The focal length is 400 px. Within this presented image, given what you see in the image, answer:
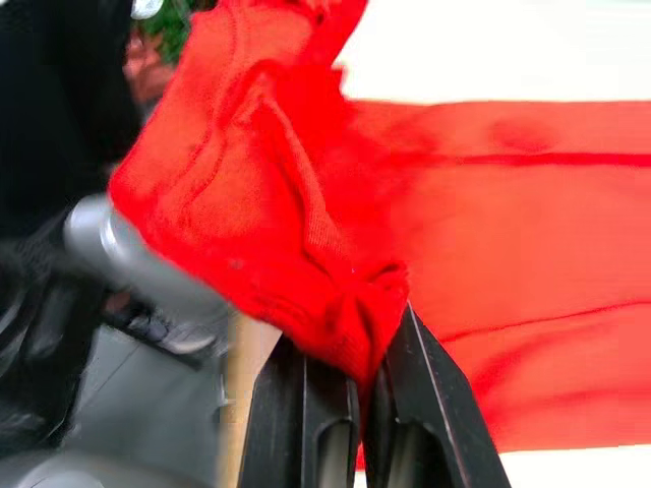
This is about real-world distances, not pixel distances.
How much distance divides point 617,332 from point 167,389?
0.86 m

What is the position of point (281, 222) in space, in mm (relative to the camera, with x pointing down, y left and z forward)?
(-4, 10, 84)

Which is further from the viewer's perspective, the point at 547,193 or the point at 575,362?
the point at 547,193

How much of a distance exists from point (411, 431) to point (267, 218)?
0.161 feet

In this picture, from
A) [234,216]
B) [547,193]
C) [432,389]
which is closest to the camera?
[432,389]

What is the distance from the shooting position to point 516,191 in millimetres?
233

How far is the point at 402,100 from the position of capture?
28.2cm

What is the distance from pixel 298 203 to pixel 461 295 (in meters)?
0.13

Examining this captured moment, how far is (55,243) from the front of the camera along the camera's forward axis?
0.977 ft

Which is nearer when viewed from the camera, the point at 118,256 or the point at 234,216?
the point at 234,216

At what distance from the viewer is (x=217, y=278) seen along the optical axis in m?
0.07

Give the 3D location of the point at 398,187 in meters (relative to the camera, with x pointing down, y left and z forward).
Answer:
(-0.030, -0.040, 0.227)

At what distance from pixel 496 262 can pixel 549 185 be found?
7.2 cm

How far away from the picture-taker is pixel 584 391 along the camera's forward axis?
0.17 meters

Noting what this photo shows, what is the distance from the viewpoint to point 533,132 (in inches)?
10.22

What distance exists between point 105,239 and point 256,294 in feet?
0.82

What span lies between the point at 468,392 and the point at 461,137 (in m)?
0.22

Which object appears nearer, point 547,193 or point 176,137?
point 176,137

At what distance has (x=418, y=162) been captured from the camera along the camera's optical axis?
0.785ft

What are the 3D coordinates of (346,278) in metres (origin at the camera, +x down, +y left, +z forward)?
(0.007, -0.003, 0.073)

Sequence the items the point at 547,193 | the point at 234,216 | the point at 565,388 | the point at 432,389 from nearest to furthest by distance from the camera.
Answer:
the point at 432,389 → the point at 234,216 → the point at 565,388 → the point at 547,193

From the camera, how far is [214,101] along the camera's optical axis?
10.8cm

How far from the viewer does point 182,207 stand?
0.09 metres
